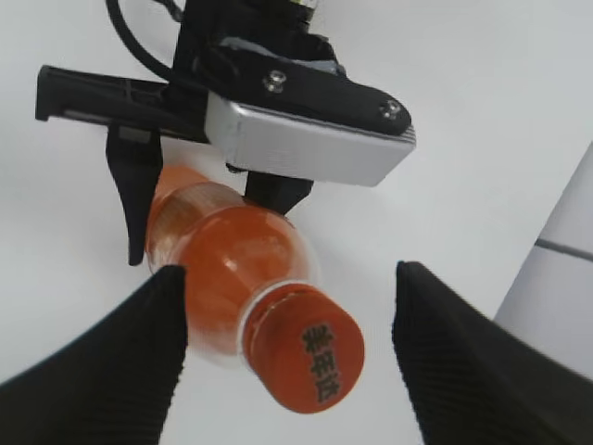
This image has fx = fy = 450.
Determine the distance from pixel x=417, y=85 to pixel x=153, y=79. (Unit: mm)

229 mm

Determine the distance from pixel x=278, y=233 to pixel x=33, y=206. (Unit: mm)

215 mm

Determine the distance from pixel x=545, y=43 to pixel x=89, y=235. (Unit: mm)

460 mm

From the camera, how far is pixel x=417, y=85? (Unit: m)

0.410 m

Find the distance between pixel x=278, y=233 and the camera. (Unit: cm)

16.3 cm

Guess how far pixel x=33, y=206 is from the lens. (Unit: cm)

30.0 cm

